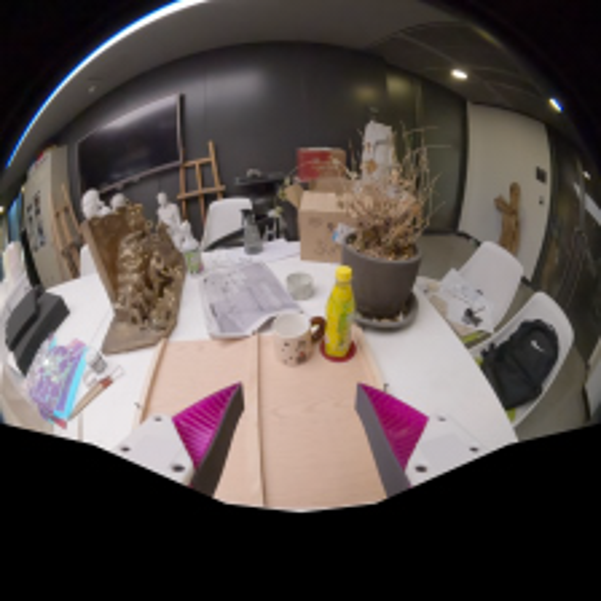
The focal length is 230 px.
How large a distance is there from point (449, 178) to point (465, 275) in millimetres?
2628

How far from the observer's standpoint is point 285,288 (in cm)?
80.4

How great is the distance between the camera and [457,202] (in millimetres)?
3040

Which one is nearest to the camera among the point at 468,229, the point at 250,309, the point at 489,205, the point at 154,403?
the point at 154,403

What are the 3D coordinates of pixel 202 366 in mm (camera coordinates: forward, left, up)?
(536, 246, -166)

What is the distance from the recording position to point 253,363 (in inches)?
20.74

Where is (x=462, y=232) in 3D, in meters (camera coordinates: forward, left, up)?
(3.314, -2.891, 1.210)

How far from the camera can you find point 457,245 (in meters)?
3.030

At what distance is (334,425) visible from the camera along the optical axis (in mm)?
414

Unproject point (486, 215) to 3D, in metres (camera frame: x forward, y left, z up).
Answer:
(2.704, -3.045, 1.372)

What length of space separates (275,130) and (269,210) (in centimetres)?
96.1

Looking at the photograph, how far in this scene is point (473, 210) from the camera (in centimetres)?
296.6

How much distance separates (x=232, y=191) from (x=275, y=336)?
225.3 cm

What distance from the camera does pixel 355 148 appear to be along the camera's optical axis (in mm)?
2227

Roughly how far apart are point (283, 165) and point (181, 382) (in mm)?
2379

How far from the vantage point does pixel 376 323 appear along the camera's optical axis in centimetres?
59.3

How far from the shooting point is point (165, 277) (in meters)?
0.759

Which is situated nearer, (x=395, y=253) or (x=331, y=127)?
(x=395, y=253)

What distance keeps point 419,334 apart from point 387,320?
105mm

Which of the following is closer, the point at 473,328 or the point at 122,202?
the point at 473,328

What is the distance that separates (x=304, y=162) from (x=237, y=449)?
2100 mm

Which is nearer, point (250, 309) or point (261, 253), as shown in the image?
point (250, 309)

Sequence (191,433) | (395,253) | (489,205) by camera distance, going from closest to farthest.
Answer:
(191,433) < (395,253) < (489,205)
